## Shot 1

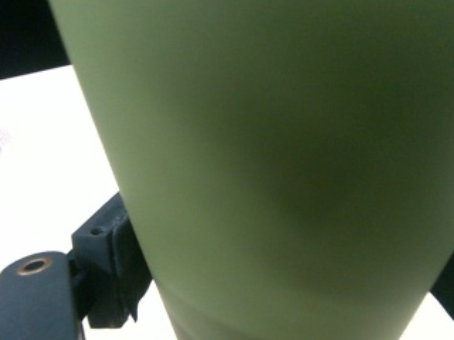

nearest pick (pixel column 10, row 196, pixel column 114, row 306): Pixel column 114, row 306.
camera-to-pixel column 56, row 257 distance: 6.6 cm.
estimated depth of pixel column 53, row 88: 38.8 cm.
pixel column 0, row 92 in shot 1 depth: 38.7 cm.
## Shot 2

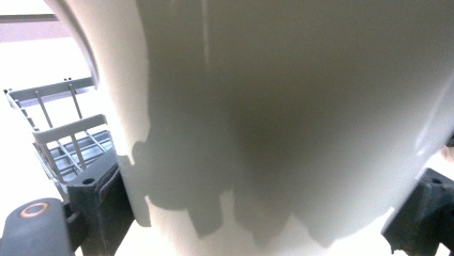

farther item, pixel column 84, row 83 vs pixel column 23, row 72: Pixel column 23, row 72.
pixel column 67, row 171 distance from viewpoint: 22.7 cm.
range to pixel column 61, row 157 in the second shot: 24.4 cm.
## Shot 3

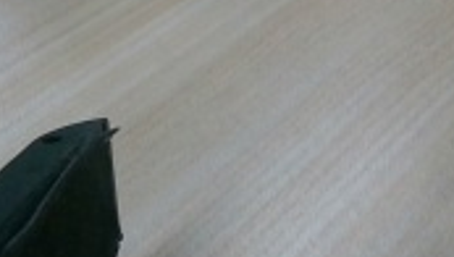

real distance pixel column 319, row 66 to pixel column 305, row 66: 0.3 cm.
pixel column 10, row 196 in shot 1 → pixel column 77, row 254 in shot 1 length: 20.4 cm.
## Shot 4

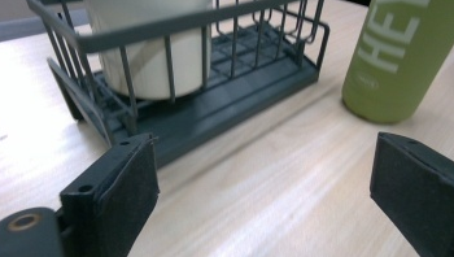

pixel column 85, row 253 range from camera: 6.6 cm.
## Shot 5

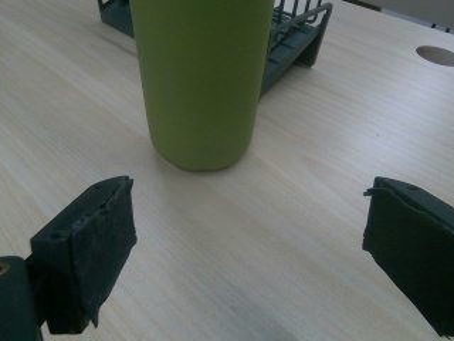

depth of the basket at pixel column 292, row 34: 27.6 cm.
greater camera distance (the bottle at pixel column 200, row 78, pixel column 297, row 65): Pixel column 297, row 65.
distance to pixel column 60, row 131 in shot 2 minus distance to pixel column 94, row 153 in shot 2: -12.3 cm.
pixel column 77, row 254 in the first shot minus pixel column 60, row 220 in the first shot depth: -14.0 cm.
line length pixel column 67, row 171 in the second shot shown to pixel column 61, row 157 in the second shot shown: 2.8 cm.
